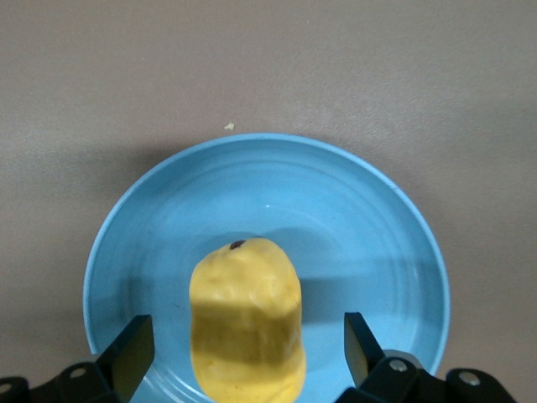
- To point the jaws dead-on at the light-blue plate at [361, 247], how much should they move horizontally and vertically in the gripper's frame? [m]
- right by 0.061 m, then up by 0.033 m
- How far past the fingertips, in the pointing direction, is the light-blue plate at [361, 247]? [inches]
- 0.8 in
